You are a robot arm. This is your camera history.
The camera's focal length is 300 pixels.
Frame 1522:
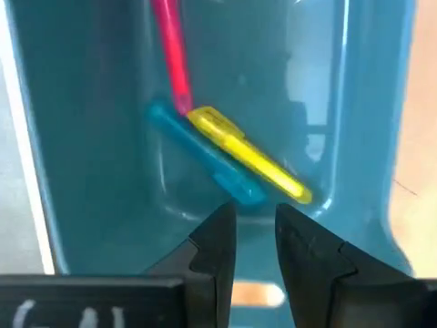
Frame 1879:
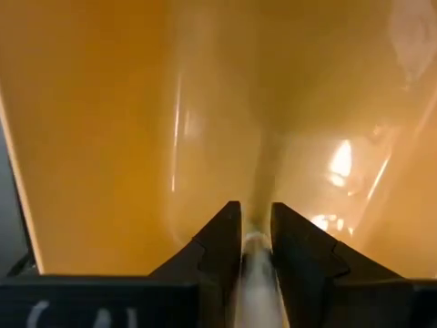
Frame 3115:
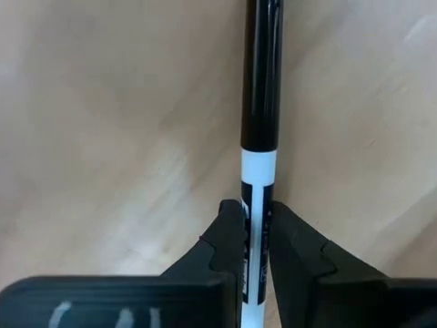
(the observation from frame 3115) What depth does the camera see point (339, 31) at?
6.7cm
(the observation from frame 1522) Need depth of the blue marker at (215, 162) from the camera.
17.6cm
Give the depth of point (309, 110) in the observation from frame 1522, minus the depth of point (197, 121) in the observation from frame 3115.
8.9cm
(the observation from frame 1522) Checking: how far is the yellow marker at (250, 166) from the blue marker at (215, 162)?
2.1cm
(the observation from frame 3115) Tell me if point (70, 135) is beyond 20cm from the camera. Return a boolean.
false
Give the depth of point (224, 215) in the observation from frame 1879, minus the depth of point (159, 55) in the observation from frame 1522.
-7.9cm
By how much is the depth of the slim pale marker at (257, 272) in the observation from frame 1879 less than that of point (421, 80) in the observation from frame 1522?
6.0cm
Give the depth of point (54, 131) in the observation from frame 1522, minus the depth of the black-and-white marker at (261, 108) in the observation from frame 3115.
4.8cm
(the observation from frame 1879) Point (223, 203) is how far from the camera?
16.8cm
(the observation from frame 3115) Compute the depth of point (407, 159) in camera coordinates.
8.0cm
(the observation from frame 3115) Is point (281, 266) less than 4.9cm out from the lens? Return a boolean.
false
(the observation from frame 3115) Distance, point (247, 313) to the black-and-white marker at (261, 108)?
6.9cm
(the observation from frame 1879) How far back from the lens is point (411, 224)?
11.0cm
